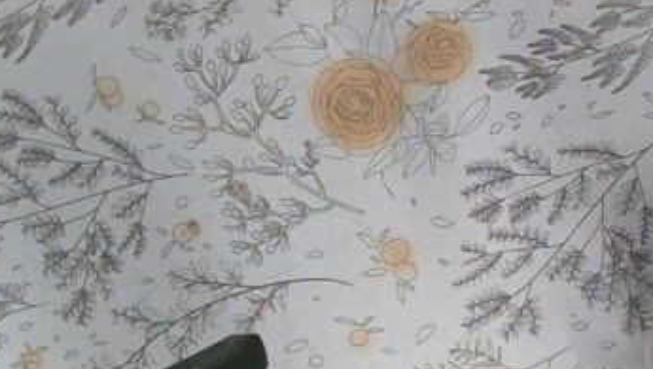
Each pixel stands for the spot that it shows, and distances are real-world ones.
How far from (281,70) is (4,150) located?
0.128 metres

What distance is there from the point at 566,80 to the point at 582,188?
0.152ft

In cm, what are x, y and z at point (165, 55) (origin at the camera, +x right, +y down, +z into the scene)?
(-6.5, -5.4, 37.4)

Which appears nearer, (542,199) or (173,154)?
(542,199)

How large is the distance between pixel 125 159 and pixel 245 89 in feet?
0.202

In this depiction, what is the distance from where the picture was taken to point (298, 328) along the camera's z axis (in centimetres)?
37.3

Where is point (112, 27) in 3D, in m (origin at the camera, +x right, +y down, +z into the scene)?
(-0.087, -0.065, 0.378)

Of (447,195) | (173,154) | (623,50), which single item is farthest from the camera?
(173,154)

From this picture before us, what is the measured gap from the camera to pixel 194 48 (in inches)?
14.59

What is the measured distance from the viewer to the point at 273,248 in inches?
14.64

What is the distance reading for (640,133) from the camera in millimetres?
330

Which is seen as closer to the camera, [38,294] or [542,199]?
[542,199]

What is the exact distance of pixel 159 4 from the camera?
372 millimetres

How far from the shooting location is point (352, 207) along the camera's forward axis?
14.25 inches

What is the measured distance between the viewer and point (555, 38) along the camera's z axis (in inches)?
13.18

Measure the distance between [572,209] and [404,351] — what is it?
3.89 inches

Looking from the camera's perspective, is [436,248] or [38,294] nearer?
[436,248]

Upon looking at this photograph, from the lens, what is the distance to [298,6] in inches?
14.11

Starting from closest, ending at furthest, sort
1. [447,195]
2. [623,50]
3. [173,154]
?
[623,50], [447,195], [173,154]

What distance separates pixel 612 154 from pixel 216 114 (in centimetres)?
17.1

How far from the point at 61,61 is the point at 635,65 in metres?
0.244

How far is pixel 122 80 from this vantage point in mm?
379

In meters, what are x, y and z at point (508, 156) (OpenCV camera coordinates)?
(0.078, -0.012, 0.344)
